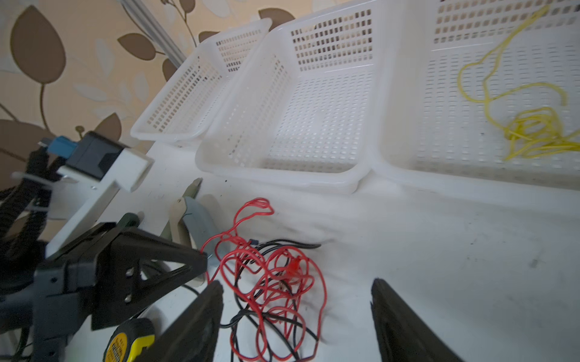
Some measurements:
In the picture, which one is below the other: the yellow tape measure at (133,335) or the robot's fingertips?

The yellow tape measure at (133,335)

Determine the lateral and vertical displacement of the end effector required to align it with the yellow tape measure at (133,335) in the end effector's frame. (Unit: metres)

Left by 0.221 m, down by 0.219 m

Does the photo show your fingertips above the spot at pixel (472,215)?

No

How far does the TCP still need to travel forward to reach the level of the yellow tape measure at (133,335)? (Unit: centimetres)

9.7 cm

